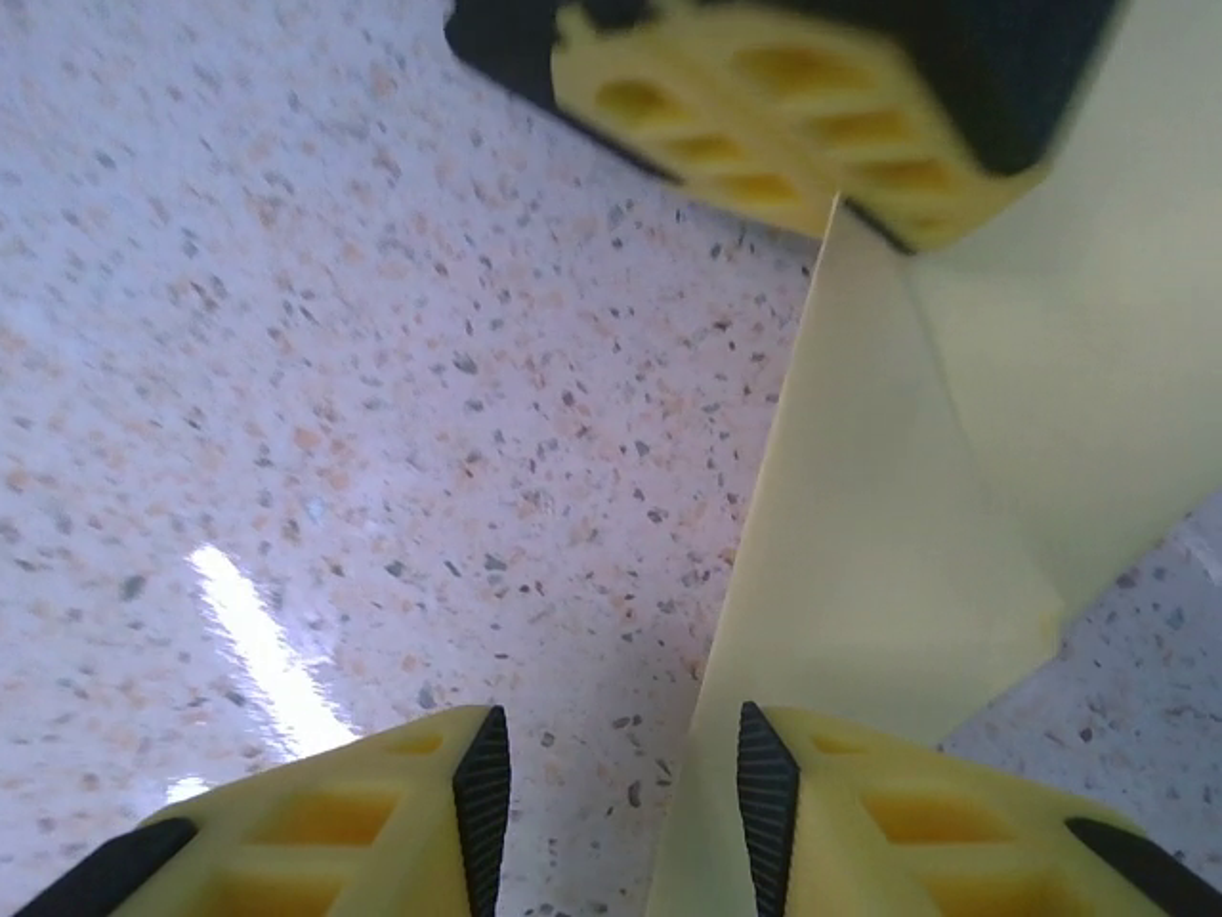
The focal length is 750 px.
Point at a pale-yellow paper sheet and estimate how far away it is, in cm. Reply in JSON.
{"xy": [999, 421], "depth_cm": 13.3}
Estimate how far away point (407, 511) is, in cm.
13.6
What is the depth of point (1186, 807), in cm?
12.1
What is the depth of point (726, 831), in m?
0.123
